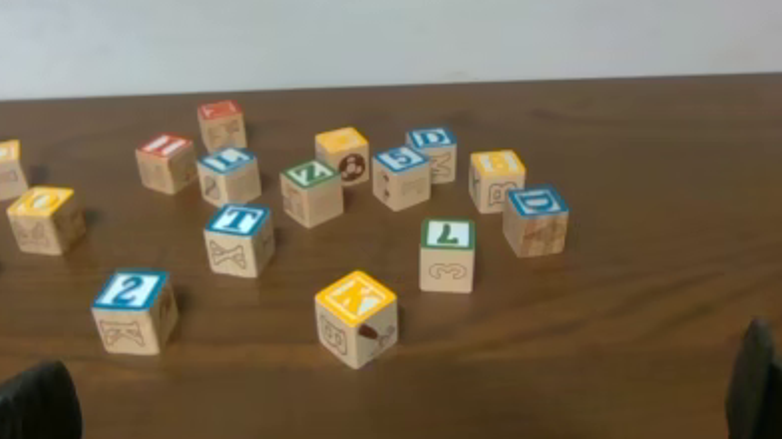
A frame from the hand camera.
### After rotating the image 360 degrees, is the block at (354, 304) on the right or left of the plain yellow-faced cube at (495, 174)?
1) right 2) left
2)

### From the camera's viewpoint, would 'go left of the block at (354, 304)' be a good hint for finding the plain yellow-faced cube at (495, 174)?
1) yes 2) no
2)

